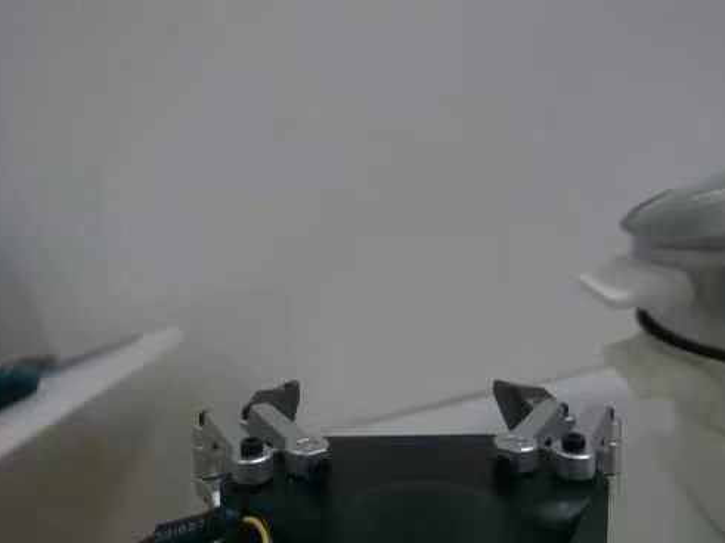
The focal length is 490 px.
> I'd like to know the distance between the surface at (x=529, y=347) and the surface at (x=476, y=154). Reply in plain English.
I'd say 25.8 cm.
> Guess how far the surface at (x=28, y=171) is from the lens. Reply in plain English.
It's roughly 68.5 cm from the lens.
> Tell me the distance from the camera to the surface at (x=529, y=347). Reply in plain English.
The depth is 62.9 cm.
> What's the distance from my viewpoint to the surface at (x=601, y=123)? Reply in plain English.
Maybe 56.9 cm.
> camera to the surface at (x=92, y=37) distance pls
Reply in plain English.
About 64.6 cm.
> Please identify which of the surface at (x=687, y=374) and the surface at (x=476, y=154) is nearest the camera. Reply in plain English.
Closer: the surface at (x=687, y=374)
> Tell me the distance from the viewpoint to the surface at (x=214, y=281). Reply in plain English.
66.9 cm.
